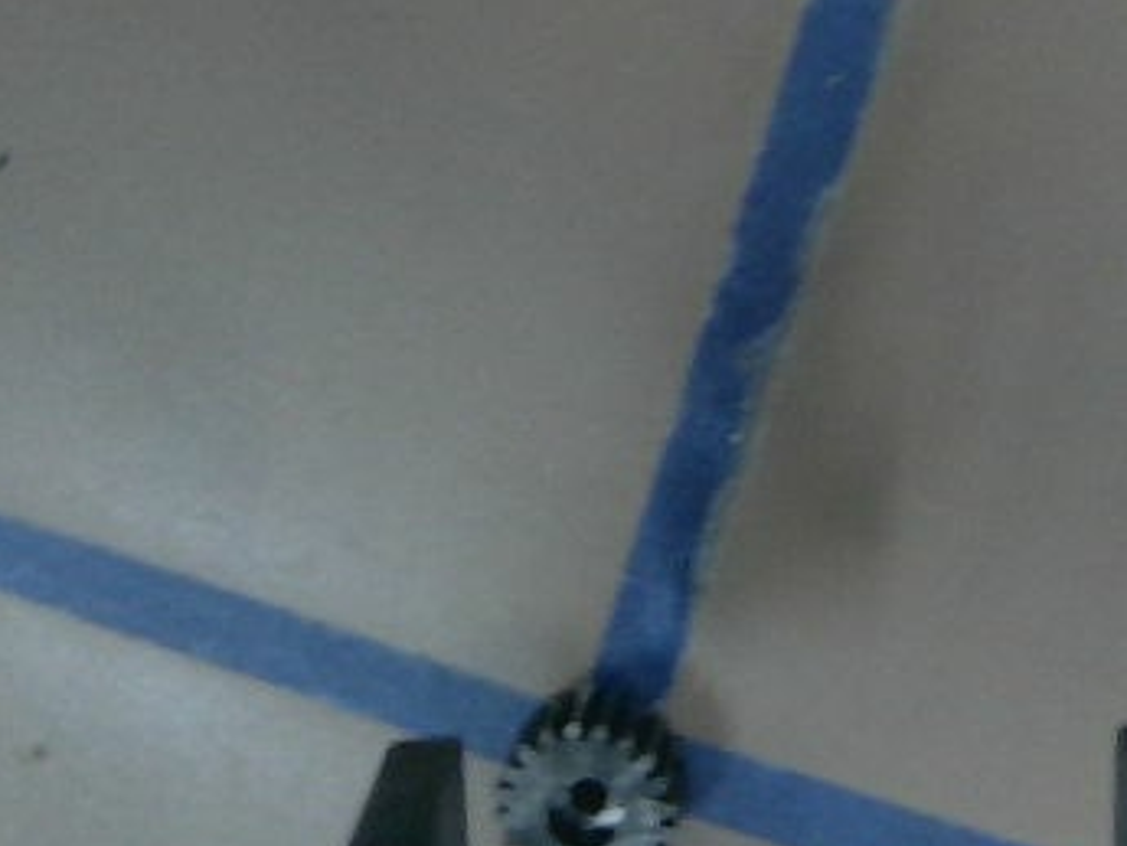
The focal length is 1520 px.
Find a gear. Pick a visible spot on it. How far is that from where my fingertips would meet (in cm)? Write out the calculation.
Where the fingertips would meet: pixel (784, 801), depth ≈ 16.0 cm
Gear: pixel (589, 785), depth ≈ 18.5 cm
Forward = object depth - fingertip depth = 18.5 - 16.0 = 2.5 cm
Right of the fingertips ≈ -2.2 cm
Down from the fingertips ≈ 0.7 cm
Straight-line distance = sqrt(forward^2 + right^2 + down^2) = sqrt(2.5^2 + (-2.2)^2 + 0.7^2) = 3.4 cm
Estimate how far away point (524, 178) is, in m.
0.178
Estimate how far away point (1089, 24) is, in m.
0.168
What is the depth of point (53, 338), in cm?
18.8
